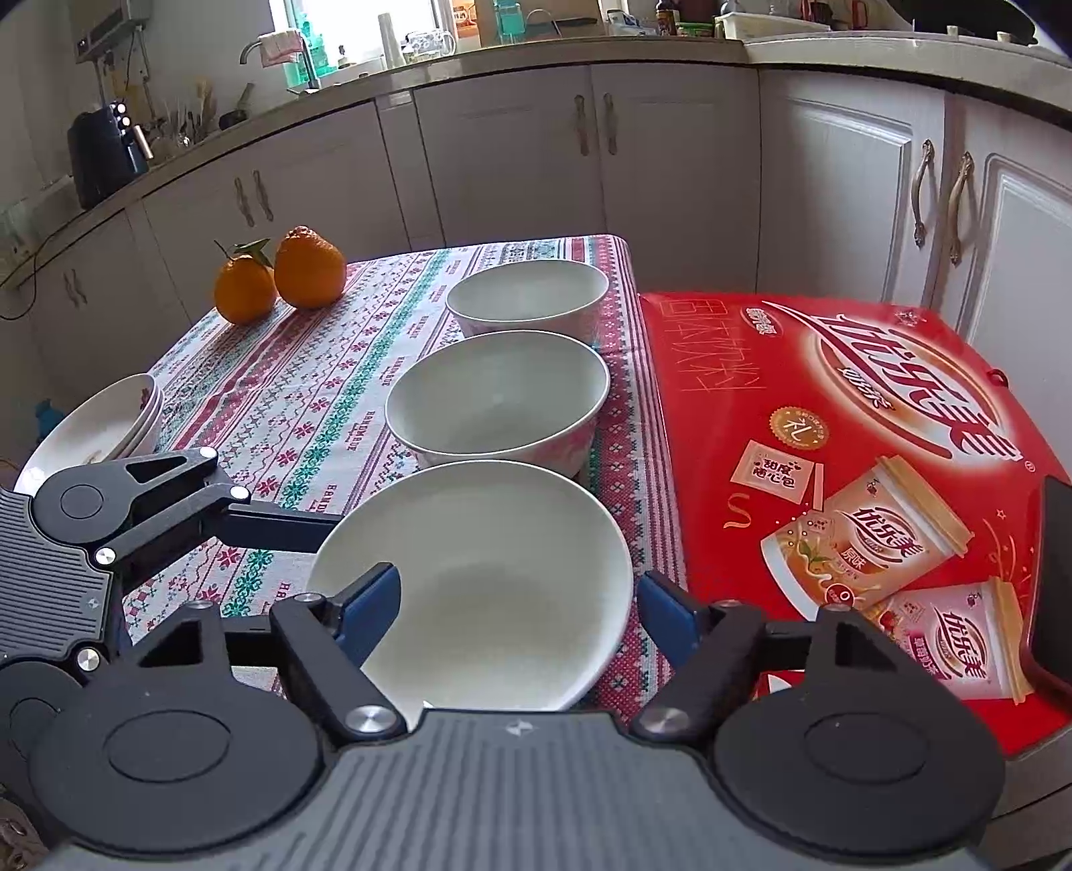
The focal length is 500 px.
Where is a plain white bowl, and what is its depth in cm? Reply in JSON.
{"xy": [522, 394], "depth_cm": 27.6}
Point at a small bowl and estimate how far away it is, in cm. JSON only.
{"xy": [530, 295], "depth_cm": 36.0}
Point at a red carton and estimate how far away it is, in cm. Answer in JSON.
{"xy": [854, 457], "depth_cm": 25.1}
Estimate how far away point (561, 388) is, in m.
0.260
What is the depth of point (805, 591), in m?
0.200
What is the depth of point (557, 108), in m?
0.859
